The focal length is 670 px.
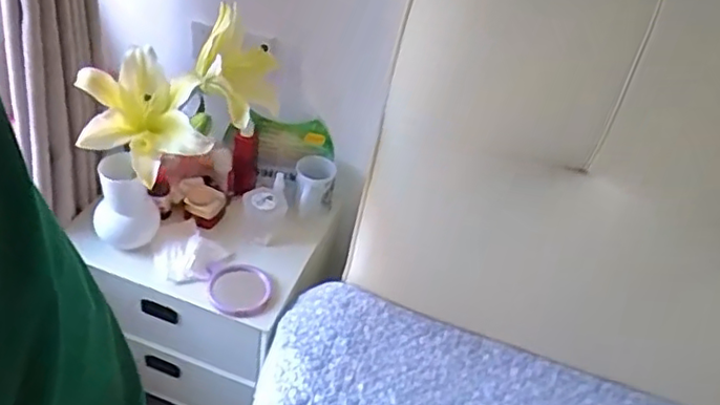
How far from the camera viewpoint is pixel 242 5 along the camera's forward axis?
46.32 inches

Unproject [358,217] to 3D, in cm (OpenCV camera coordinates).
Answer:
(-0.4, 2.9, 126.5)

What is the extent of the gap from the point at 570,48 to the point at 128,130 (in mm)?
560

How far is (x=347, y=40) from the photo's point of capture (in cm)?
112.0

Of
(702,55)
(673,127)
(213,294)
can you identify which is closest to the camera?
(702,55)

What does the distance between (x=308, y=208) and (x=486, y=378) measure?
1.529 feet

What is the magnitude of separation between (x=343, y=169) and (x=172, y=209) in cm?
35.5

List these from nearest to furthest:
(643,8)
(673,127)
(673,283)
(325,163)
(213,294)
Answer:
(643,8) → (673,127) → (673,283) → (213,294) → (325,163)

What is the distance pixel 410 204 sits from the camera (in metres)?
1.16

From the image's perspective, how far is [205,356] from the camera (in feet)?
3.97

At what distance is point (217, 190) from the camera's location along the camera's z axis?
1.29 m

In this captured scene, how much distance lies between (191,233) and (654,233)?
0.76 meters

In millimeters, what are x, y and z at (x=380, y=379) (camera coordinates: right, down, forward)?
(30, 267, 1017)

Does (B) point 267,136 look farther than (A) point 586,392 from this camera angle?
Yes

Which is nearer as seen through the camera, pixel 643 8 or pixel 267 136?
pixel 643 8

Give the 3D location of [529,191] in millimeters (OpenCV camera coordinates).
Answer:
(249, -17, 1003)

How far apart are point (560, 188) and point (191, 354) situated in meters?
0.72

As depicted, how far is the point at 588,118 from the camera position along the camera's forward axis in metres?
0.86

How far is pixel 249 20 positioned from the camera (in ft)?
3.96

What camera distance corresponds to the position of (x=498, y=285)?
3.680 feet

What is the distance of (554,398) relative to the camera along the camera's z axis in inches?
40.31

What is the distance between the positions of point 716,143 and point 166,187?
88.1 centimetres

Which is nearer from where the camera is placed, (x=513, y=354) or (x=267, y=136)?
(x=513, y=354)
